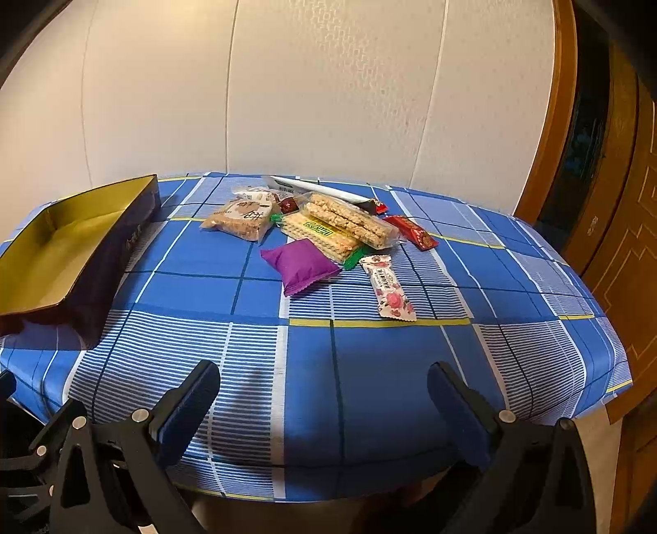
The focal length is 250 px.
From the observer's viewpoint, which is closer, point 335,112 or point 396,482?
point 396,482

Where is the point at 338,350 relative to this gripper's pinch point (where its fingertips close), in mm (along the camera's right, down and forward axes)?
(10, 9, 48)

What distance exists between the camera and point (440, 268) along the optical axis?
0.887 ft

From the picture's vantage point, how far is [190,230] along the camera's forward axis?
27.1 cm

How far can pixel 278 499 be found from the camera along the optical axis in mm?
120

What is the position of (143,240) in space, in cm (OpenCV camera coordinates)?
(-22.3, -5.7, 25.0)

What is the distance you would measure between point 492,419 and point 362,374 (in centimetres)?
10.8

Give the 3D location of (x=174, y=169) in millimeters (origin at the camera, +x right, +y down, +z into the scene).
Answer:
(-321, -253, 431)

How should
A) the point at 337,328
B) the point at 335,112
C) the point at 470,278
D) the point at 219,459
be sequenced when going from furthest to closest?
the point at 335,112, the point at 470,278, the point at 337,328, the point at 219,459

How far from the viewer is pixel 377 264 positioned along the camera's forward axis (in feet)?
0.799

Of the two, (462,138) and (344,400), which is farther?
(462,138)

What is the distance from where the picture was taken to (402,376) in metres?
0.164

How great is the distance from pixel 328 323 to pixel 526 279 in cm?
31.1

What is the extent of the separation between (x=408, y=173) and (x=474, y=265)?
0.301 m

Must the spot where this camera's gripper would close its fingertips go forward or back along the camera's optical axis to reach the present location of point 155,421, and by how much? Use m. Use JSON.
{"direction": "back", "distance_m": 0.071}

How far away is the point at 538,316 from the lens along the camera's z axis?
0.226m

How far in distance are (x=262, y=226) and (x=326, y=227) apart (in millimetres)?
69

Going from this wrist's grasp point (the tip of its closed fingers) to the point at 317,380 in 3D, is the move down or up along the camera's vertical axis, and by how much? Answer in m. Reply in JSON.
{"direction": "down", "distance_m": 0.025}

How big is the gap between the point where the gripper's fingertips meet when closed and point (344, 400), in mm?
41

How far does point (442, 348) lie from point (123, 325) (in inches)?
10.42

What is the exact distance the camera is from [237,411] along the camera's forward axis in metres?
0.132

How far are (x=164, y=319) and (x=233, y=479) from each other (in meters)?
0.133

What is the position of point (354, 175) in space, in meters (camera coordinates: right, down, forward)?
(0.064, -0.233, 0.491)

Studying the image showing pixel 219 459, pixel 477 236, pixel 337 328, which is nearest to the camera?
pixel 219 459

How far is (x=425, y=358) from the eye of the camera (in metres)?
0.176

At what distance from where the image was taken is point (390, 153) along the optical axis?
46.0 cm

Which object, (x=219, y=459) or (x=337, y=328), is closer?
(x=219, y=459)
